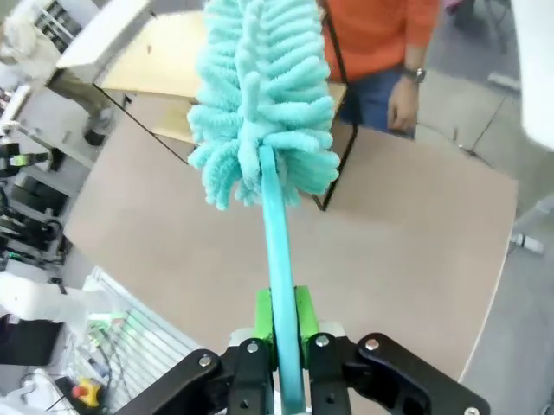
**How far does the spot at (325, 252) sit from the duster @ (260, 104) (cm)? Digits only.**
49.1

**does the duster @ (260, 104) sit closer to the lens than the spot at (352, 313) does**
Yep.

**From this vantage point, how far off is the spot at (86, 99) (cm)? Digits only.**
212.4

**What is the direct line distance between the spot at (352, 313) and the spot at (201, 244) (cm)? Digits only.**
37.2

